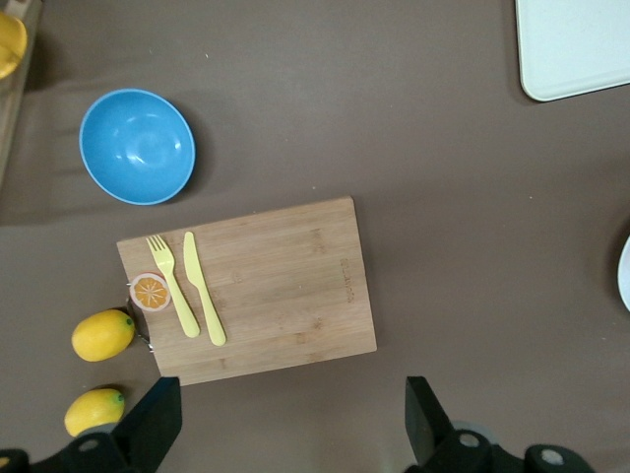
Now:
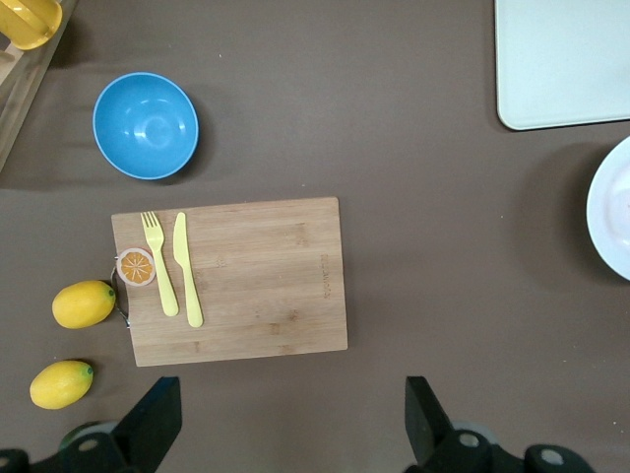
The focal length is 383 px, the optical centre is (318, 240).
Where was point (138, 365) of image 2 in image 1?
hidden
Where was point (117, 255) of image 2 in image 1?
[129, 282]
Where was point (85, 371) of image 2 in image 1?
[115, 400]
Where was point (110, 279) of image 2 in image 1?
[126, 306]
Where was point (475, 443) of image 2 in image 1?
on the gripper
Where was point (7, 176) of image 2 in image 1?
[2, 214]
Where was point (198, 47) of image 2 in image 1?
[181, 50]
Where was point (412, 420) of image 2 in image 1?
on the gripper
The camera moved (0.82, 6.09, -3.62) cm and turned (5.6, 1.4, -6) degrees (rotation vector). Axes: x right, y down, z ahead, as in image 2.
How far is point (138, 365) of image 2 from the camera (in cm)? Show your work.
In image 1: hidden, so can't triangulate
Estimated depth: about 59.0 cm
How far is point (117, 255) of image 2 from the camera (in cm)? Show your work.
In image 1: (129, 282)
Lens distortion: small
Without the rotation = (129, 282) rotated by (-5.6, -1.4, 6) degrees = (109, 300)
Parallax in y = 300 - 255 = 45 px
Pixels from centre = 300 - 240 = 60 px
Depth = (focal length * move down - pixels from centre * move ahead) / parallax = (383 * 6.09 - 60 * (-3.62)) / 45 = (2332.47 - (-217.2)) / 45 = 2549.67 / 45 = 56.7 cm
